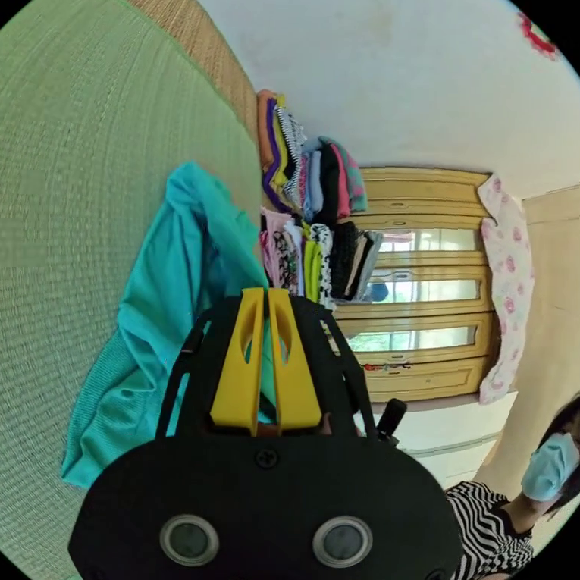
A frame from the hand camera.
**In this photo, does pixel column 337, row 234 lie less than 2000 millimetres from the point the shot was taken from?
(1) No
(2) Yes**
(2) Yes

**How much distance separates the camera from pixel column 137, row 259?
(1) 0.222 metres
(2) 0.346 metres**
(1) 0.222 metres

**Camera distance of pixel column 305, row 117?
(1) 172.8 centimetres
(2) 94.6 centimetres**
(2) 94.6 centimetres

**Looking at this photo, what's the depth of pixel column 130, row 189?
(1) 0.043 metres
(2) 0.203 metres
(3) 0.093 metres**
(2) 0.203 metres

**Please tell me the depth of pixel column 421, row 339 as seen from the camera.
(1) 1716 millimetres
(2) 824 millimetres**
(1) 1716 millimetres

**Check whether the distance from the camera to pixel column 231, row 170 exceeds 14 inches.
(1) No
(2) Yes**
(2) Yes

